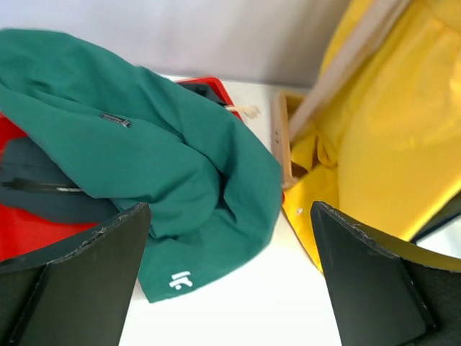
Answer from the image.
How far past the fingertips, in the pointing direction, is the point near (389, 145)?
Approximately 15.5 centimetres.
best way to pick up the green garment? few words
Pinch a raised fold, lift slowly
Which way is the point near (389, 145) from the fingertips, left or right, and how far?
19.5 centimetres to the right.
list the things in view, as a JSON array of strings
["dark green garment with white logo", "red item under the green garment", "dark grey fabric", "yellow fabric", "light brown wooden-looking object", "white surface", "two dark gripper jaws"]
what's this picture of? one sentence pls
A gripper's two dark jaws are over a white surface, with a dark green garment bearing a small white logo lying over red and dark grey items on the left and yellow fabric on the right.
